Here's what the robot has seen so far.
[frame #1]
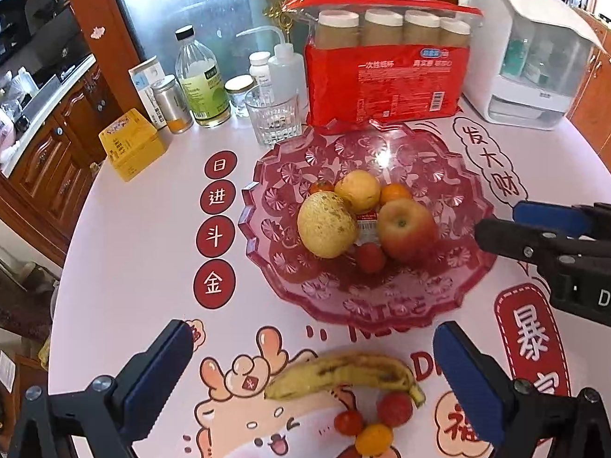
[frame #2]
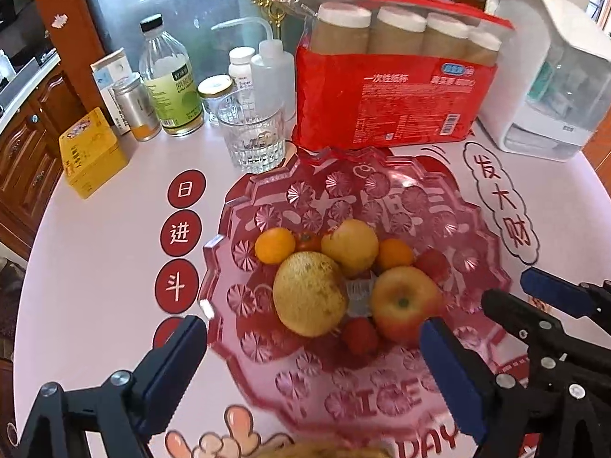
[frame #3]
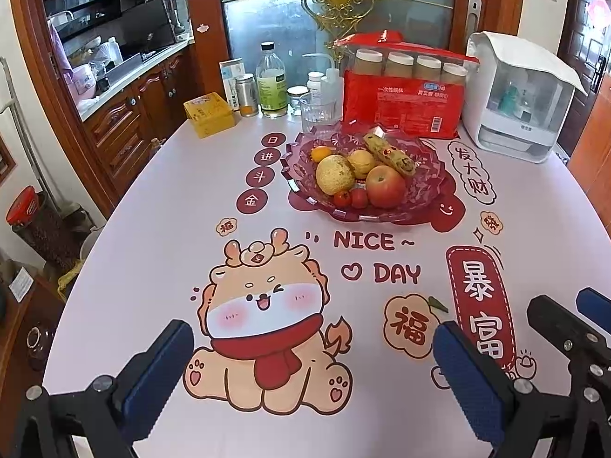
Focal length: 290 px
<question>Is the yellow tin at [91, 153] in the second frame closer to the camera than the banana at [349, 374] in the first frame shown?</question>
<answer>no</answer>
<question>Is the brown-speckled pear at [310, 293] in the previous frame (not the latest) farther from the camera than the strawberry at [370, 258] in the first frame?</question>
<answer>no</answer>
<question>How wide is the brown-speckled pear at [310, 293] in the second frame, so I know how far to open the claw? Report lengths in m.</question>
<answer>0.059</answer>
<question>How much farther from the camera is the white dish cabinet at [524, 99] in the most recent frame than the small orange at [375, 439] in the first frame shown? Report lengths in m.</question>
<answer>0.252</answer>
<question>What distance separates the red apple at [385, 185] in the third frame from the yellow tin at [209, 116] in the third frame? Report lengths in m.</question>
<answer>0.459</answer>
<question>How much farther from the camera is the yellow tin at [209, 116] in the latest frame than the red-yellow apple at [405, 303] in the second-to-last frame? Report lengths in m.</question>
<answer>0.394</answer>
